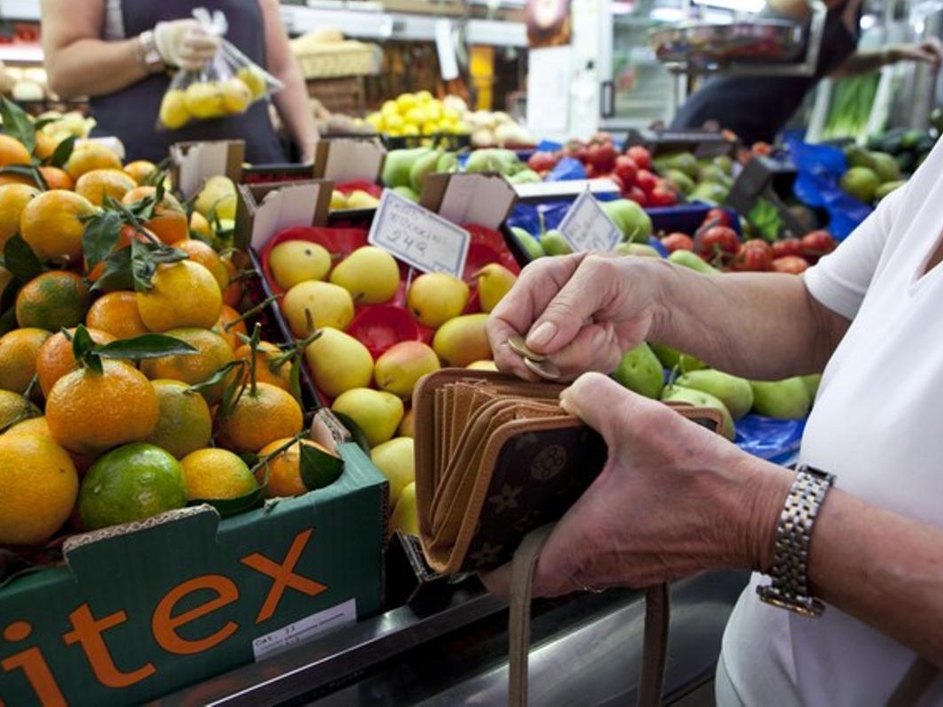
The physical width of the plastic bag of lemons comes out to 15.7 cm.
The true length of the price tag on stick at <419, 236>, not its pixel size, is 9.9 cm.
